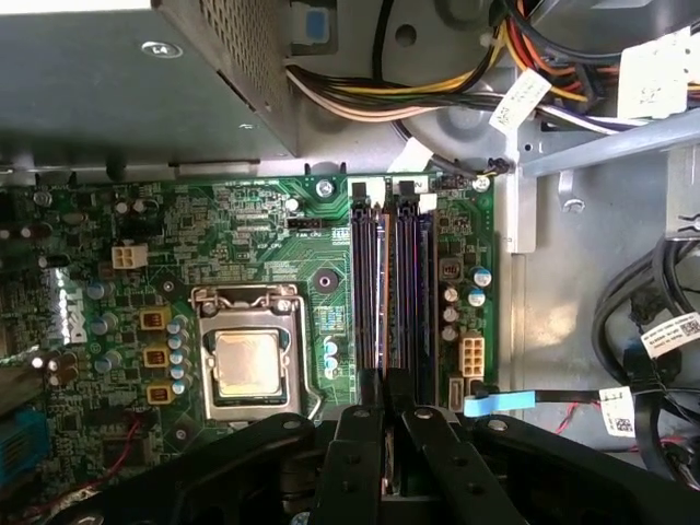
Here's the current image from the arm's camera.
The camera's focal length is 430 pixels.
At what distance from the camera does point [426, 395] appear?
19.5cm.
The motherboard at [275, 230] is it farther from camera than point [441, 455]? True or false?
True.
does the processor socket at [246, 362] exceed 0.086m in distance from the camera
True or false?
True.
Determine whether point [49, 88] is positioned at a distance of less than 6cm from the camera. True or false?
False.
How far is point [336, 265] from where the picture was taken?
20.4cm.
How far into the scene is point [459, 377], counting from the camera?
20.2cm.
